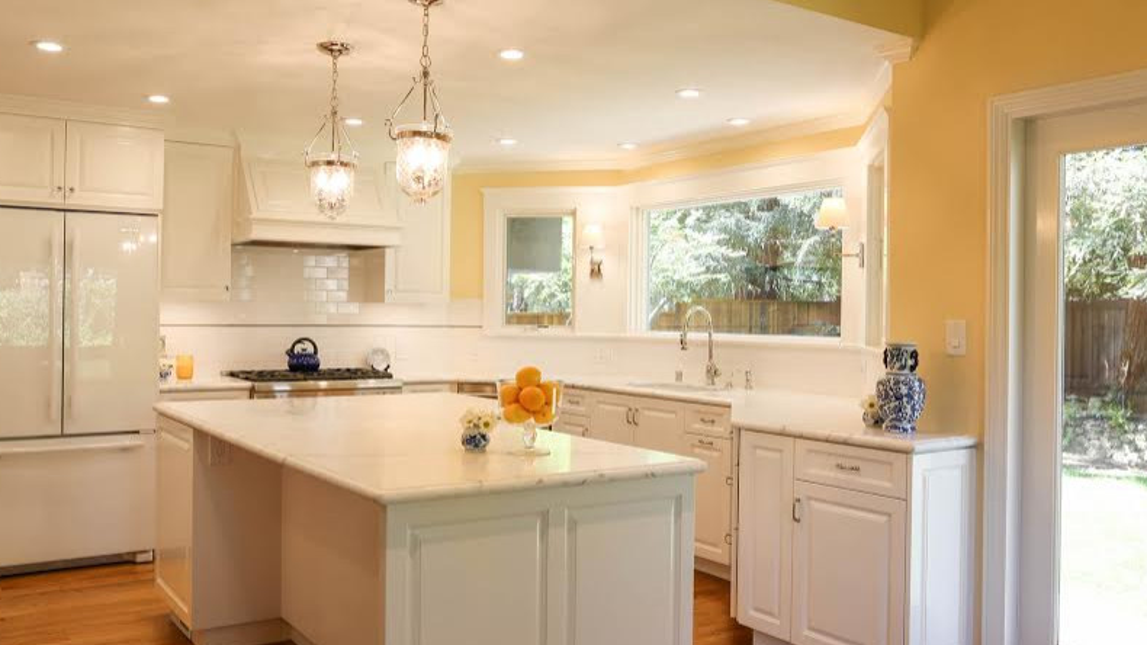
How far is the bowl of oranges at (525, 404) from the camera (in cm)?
300.6
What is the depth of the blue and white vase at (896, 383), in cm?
364.6
